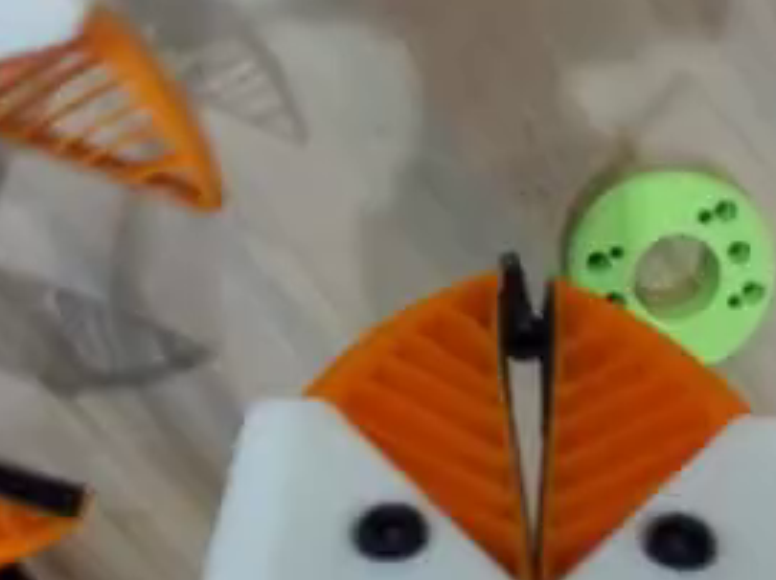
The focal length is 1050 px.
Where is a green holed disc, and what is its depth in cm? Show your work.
Pixel: (699, 285)
Edge pixels: (595, 200), (768, 303)
Size in pixels = √((768 - 595)² + (303 - 200)²) = 201 px
Physical size ≈ 8.9 cm
Depth = focal length × physical size / size in pixels = 1050 × 8.9 / 201 = 46.5 cm
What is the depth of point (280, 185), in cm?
43.7
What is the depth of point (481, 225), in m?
0.450
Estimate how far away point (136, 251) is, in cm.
43.7
